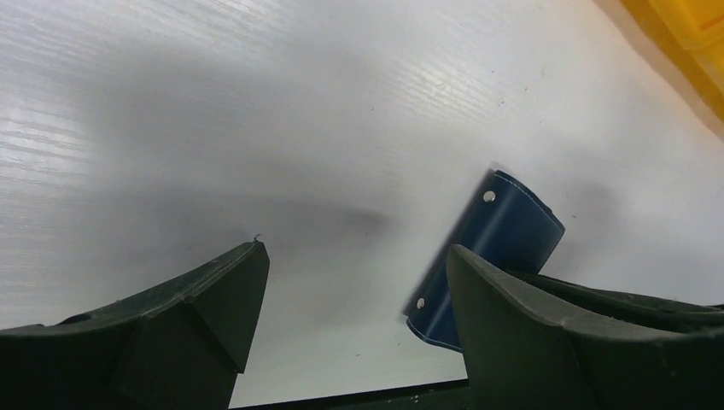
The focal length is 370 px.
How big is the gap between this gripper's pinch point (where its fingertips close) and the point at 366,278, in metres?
0.057

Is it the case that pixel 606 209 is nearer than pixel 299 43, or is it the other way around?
pixel 299 43

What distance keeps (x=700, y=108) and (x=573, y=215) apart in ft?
0.488

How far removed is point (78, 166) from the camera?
12.4 cm

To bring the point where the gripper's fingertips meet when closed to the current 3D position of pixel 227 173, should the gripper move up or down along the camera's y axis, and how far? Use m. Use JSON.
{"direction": "up", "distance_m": 0.031}

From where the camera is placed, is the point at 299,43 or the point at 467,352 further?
the point at 299,43

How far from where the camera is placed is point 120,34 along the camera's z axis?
11.6 cm

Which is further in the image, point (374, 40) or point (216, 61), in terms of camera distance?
point (374, 40)

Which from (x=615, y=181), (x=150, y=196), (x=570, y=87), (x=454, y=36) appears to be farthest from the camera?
(x=615, y=181)

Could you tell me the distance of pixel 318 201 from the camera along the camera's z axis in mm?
170

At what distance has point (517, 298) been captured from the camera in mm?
88

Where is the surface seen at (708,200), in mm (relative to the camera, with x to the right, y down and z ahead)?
(343, -9, 368)

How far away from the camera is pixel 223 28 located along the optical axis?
0.128 meters

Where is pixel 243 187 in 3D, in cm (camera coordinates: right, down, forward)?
(-5.1, -0.9, 15.2)

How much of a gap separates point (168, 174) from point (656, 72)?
1.008 feet

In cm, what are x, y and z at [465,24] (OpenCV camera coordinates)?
(4.6, -8.6, 17.1)

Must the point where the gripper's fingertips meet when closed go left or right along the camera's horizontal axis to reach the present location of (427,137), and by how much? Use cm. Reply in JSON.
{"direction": "right", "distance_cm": 3.5}

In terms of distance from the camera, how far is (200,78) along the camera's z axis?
131mm

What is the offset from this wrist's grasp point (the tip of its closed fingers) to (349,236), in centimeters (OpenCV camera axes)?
(-0.4, -0.3, 3.6)

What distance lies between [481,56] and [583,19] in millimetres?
73

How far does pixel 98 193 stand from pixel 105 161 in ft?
0.040

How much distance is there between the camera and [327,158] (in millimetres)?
165

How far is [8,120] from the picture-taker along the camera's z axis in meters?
0.112

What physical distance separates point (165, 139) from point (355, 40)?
0.083 m

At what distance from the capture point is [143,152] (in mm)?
131

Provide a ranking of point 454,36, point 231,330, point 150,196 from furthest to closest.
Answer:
point 454,36, point 150,196, point 231,330

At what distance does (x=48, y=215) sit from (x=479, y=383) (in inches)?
5.90
